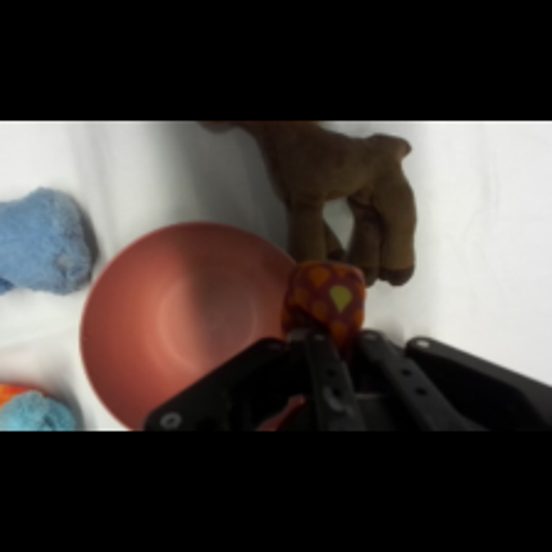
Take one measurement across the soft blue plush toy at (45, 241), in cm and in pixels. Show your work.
True size ≈ 7.3 cm
Opposite edges: (45, 190), (45, 289)
Size in the image = 289 - 190 = 99 px
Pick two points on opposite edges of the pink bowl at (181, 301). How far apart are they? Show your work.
True size ≈ 16.4 cm
Opposite edges: (87, 369), (275, 246)
Size in the image = √((275 - 87)² + (369 - 246)²) = 225 px
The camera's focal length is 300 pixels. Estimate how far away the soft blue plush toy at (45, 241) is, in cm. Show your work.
Distance = focal length · true size / size in the image = 300 · 7.3 / 99 = 22.1 cm
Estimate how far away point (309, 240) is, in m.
0.236
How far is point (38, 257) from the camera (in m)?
0.209
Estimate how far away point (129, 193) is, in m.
0.254
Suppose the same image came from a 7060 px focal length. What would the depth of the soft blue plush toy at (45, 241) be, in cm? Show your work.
Distance = focal length · true size / size in the image = 7060 · 7.3 / 99 = 520.6 cm
